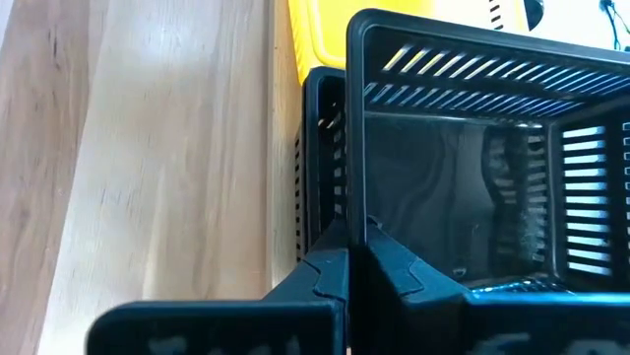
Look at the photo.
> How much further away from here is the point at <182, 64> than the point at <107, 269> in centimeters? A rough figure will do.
Approximately 3 cm
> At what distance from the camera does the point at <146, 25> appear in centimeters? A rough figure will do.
Approximately 21 cm
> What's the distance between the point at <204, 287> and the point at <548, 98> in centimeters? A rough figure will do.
Approximately 23 cm
